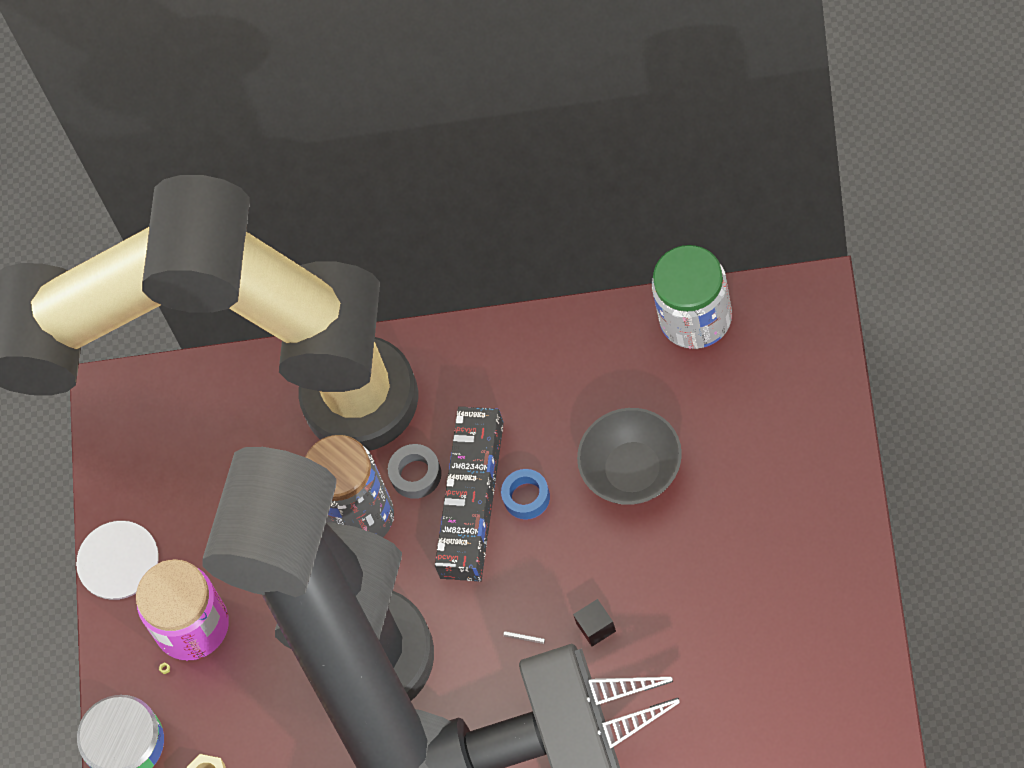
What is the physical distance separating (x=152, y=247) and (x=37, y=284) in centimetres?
17.0

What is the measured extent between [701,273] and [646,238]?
0.734 metres

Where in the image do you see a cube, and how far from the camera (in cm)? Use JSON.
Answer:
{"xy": [594, 622], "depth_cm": 335.3}

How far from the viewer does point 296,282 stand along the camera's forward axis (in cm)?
327.0

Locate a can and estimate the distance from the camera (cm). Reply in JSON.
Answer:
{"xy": [120, 734], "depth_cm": 336.7}

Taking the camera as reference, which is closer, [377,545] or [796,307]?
[377,545]

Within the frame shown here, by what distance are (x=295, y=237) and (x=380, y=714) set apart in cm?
101.1

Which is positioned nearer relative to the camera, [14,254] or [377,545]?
[377,545]

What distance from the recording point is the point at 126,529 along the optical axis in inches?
137.65

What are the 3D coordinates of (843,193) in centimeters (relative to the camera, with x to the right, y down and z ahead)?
(45.2, -26.0, 449.7)

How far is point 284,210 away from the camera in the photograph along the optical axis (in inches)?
157.50

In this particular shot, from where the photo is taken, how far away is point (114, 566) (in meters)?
3.480

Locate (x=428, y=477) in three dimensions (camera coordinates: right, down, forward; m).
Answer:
(-0.088, 0.098, 3.457)

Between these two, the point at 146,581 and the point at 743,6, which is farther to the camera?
the point at 743,6

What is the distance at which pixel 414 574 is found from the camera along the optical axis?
11.267ft

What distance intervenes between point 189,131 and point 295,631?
2.876 feet

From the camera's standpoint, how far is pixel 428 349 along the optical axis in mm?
3540

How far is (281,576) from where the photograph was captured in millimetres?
3050

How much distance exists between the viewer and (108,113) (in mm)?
3757
